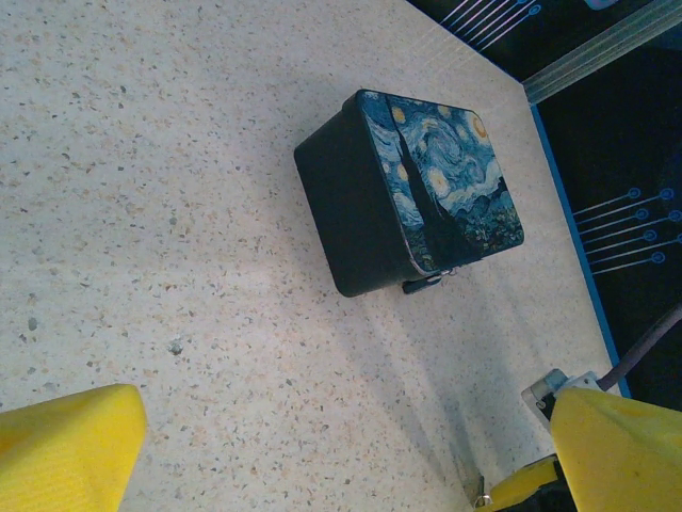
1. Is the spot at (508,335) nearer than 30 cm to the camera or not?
No
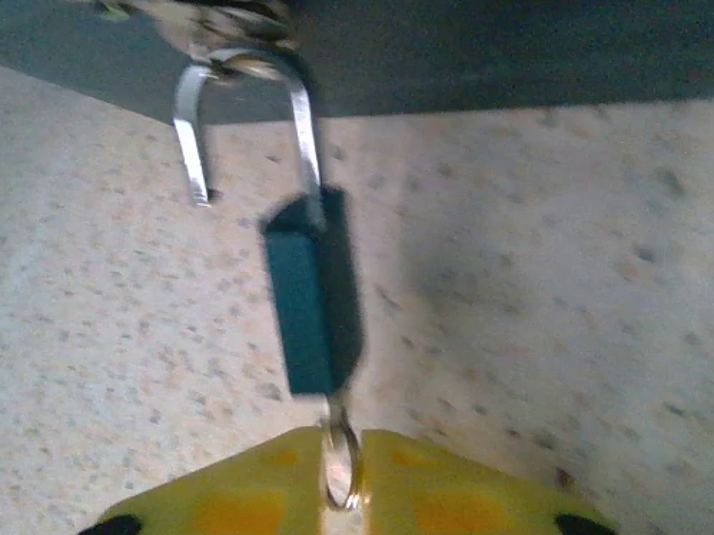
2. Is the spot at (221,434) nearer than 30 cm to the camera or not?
Yes
